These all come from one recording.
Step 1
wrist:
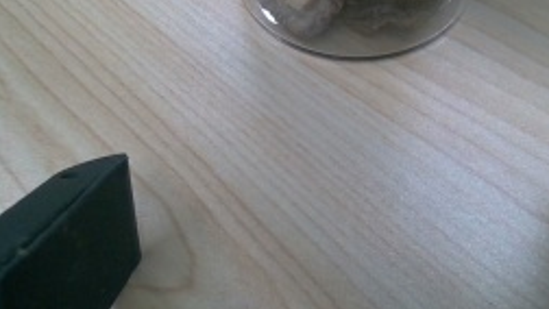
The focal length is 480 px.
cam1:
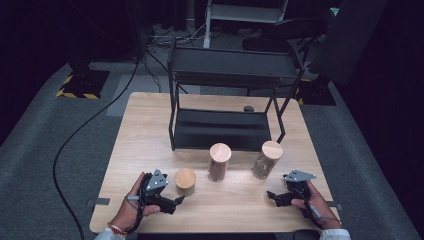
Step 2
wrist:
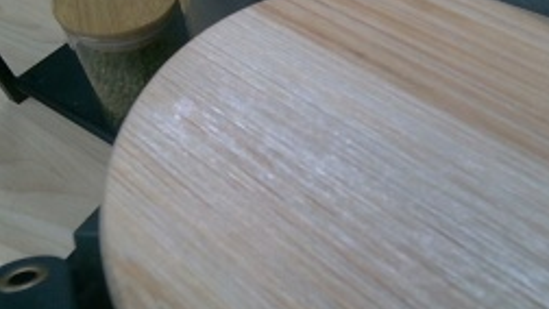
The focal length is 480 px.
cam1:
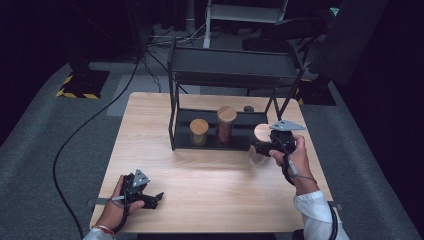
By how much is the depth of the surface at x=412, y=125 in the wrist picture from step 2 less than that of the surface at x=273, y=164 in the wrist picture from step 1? 34 mm
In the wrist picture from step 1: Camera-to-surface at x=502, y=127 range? 104 mm
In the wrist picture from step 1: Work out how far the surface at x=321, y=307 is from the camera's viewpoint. 92 mm
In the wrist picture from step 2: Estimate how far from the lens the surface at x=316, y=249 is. 64 mm
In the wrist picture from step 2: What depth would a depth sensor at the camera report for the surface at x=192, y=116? 79 mm
